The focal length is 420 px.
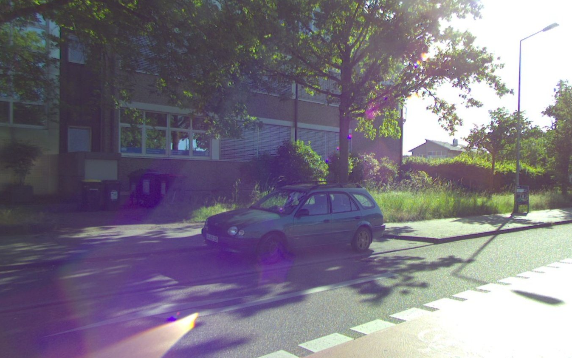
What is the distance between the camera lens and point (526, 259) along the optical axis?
8.38 m

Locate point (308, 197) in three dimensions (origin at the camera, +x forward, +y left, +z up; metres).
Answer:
(9.63, -0.51, -0.40)

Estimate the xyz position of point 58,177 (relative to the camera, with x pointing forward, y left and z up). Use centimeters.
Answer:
(1735, 917, 7)

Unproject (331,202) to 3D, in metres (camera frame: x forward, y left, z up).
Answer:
(8.71, -0.95, -0.46)

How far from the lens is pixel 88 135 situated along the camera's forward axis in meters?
18.9

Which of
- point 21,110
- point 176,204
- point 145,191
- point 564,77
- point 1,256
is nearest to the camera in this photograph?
point 1,256

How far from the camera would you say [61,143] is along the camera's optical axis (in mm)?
18114

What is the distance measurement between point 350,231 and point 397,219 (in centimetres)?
627

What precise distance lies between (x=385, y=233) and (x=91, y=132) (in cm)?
1398

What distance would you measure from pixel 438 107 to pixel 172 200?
12218mm

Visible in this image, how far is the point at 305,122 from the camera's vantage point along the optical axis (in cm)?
2585

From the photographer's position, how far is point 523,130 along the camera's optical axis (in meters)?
21.8

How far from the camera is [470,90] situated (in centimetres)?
1624

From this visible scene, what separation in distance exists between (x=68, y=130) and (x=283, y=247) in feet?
47.1

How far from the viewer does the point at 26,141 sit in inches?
586

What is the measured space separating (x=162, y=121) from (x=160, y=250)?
59.1 feet

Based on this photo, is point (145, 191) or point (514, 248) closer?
point (514, 248)

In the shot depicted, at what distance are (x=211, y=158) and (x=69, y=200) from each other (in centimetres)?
808

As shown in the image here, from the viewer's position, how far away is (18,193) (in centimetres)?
1467

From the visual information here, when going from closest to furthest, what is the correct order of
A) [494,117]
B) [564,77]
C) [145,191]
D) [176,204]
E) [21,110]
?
[176,204]
[145,191]
[21,110]
[494,117]
[564,77]

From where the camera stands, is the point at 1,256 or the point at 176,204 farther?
the point at 176,204

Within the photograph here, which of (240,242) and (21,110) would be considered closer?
(240,242)

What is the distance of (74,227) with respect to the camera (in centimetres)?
1036
